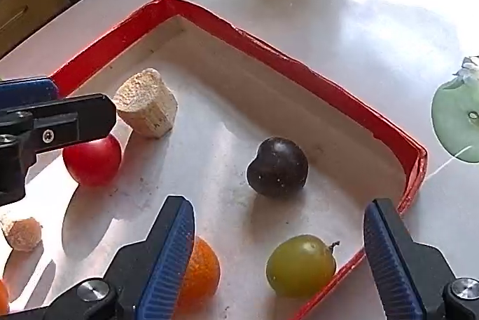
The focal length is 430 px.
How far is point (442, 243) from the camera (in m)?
0.17
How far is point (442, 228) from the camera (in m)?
0.18
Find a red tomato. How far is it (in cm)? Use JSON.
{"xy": [91, 162], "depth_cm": 20.9}
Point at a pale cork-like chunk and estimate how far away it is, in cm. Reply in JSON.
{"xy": [146, 102], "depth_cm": 21.9}
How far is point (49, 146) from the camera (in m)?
0.14
